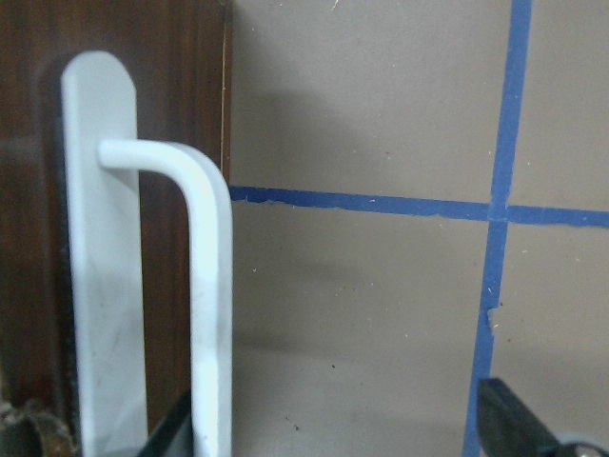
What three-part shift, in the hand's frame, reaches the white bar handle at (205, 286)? Left by 0.038 m / up by 0.047 m / back by 0.039 m
